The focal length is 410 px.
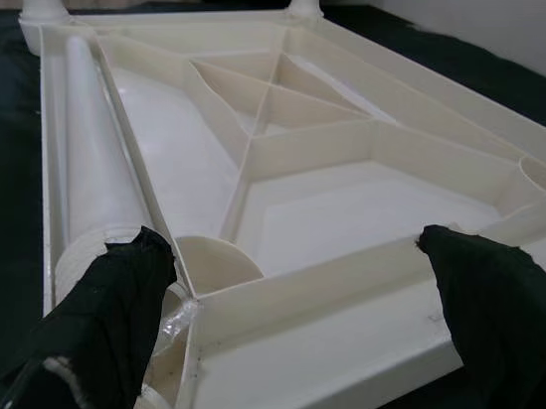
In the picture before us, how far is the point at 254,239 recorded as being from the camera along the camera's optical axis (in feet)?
0.739

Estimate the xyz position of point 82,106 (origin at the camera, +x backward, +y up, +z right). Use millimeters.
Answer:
(-279, 68, -132)

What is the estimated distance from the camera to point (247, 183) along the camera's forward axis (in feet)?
0.855

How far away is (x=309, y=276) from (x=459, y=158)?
177 millimetres

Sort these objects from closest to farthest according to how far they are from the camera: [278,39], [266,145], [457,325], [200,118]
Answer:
[457,325]
[266,145]
[200,118]
[278,39]

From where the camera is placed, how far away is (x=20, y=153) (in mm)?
291

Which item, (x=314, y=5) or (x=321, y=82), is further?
(x=314, y=5)

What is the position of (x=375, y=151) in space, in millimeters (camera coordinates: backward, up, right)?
(-304, 40, 77)

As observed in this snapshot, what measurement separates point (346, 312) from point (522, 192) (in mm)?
159

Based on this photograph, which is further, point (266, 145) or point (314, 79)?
point (314, 79)

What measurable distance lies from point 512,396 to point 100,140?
23.7 cm

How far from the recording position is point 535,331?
0.064m

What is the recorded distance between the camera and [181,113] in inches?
13.54

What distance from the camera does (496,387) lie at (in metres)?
0.072

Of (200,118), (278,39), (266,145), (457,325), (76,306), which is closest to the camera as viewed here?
(76,306)

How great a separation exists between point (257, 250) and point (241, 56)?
0.253 meters

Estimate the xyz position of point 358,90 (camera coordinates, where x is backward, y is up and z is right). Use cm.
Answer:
(-41.3, 11.6, 8.7)

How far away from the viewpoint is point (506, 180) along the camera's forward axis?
268 millimetres

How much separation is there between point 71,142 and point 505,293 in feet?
0.813

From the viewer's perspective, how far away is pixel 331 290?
17.4 cm

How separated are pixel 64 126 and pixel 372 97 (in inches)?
10.70

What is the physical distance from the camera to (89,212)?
7.40 inches

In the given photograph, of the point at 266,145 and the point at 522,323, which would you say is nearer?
the point at 522,323
